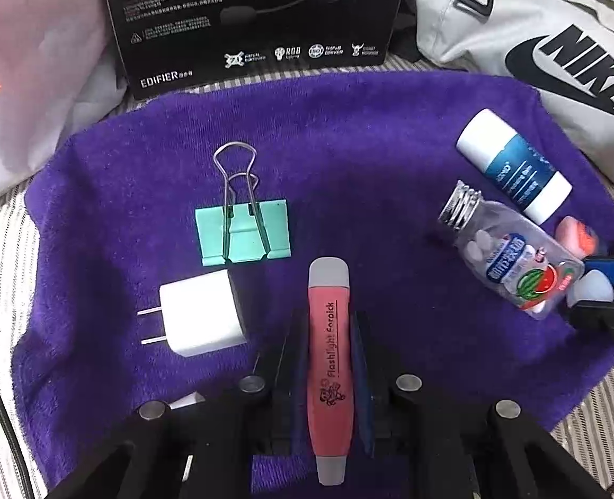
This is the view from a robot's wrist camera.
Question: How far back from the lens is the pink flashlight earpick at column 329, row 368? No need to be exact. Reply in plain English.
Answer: 107 millimetres from the camera.

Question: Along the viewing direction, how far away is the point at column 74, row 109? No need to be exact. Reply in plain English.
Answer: The camera is 157 millimetres from the point at column 74, row 109.

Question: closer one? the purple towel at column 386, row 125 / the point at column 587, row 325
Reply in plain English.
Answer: The point at column 587, row 325, it seems.

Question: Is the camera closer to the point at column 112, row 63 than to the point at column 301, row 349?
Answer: No

